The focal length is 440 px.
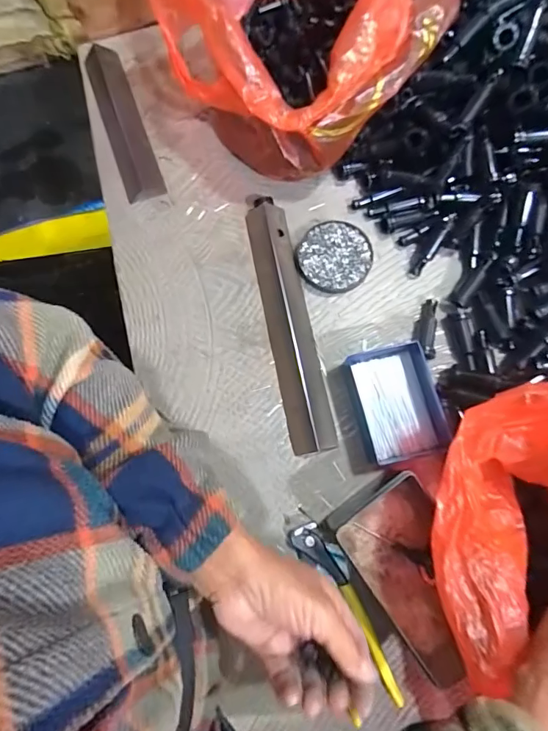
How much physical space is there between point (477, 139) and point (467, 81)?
6.1 cm

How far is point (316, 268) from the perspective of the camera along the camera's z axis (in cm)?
50.5

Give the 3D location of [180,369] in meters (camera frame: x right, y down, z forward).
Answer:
(-0.110, 0.002, 0.500)

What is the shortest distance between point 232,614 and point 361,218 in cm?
42.9

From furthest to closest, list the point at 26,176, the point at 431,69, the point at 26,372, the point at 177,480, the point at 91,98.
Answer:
the point at 26,176, the point at 91,98, the point at 431,69, the point at 177,480, the point at 26,372

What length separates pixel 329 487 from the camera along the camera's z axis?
47.6 centimetres

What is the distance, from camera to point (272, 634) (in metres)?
0.335

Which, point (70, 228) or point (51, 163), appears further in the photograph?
point (51, 163)

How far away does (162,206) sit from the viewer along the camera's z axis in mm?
531

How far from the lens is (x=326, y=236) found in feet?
1.658

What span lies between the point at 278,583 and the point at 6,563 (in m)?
0.176

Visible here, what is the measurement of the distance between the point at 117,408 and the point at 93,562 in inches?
4.41

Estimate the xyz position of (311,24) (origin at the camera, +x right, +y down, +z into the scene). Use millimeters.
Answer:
(43, -410, 485)

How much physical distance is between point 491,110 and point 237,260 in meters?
0.321

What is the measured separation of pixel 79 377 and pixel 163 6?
445 millimetres

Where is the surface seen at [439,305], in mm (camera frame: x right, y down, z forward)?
(185, -71, 506)

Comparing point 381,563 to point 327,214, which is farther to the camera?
point 327,214

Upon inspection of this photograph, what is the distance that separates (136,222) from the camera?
530 millimetres

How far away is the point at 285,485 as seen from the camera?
18.82 inches

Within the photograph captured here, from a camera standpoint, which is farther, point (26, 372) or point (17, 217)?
point (17, 217)

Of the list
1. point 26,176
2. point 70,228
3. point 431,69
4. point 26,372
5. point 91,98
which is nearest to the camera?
point 26,372

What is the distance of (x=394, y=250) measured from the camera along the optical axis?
0.520 meters

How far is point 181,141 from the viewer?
55.2cm
